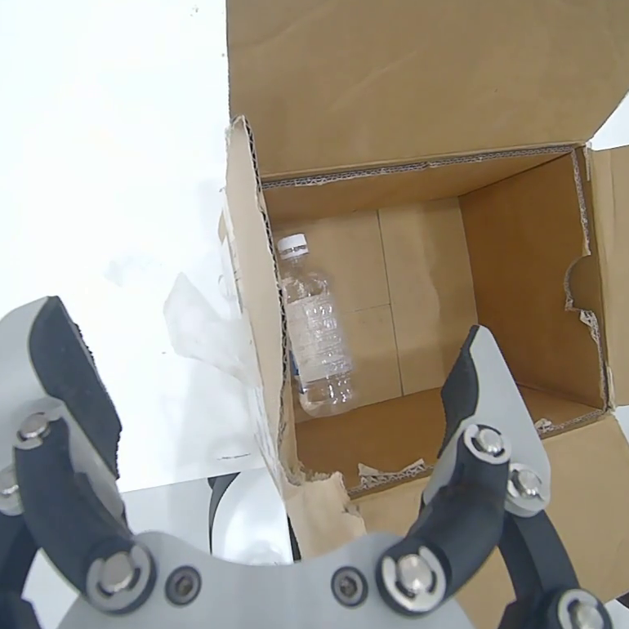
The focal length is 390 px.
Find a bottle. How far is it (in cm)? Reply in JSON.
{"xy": [322, 362], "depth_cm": 39.3}
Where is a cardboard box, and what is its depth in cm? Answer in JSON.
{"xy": [420, 113], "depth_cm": 24.4}
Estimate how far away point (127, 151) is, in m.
0.400
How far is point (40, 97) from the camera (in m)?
0.382
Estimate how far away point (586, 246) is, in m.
0.327
